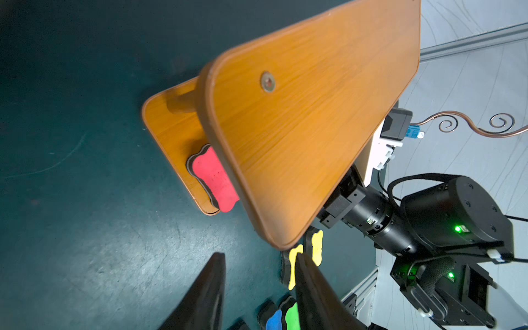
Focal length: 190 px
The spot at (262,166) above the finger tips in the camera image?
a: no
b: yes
b
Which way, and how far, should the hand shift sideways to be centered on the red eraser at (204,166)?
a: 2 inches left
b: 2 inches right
a
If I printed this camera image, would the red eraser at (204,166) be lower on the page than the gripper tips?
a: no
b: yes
a
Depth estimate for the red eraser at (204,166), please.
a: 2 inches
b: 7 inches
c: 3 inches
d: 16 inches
b
